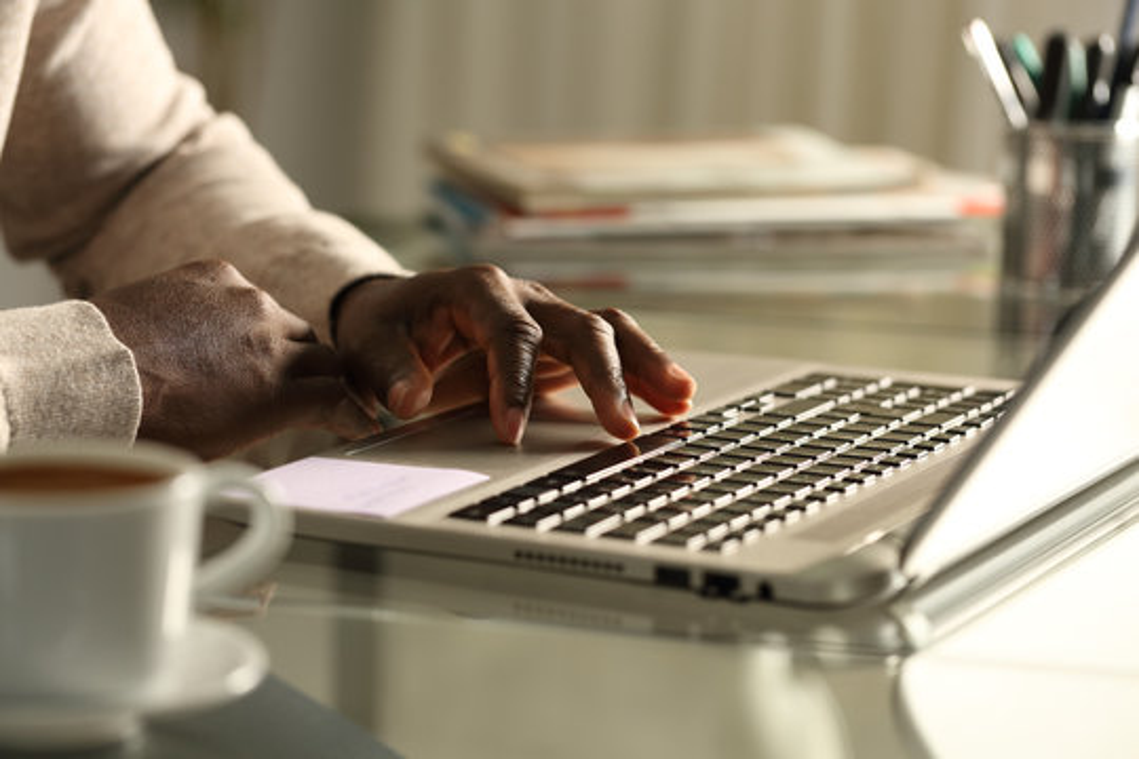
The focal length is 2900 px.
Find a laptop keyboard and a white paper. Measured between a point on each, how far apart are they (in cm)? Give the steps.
Laptop keyboard: pixel (747, 462), depth ≈ 117.5 cm
White paper: pixel (363, 485), depth ≈ 113.1 cm
Offset across the image ≈ 15.3 cm
Depth offset = 117.5 − 113.1 = 4.4 cm
Distance = √(offset across the image² + depth offset²) = √(15.3² + 4.4²) = 15.9 cm
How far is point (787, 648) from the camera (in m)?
1.012
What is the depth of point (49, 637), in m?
0.898
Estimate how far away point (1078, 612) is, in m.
1.072
